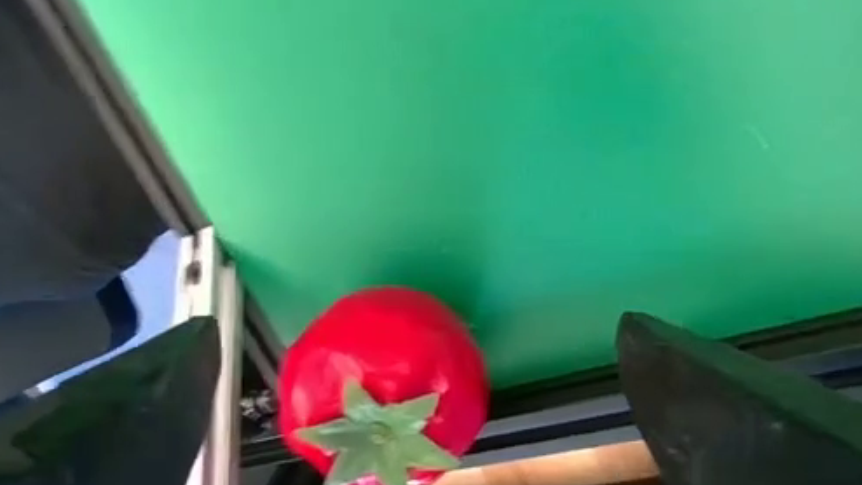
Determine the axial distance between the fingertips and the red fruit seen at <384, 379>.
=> 4.9 cm
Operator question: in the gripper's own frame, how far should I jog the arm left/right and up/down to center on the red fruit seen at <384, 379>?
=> left 0.7 cm, down 4.2 cm
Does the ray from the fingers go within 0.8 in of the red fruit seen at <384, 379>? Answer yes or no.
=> no
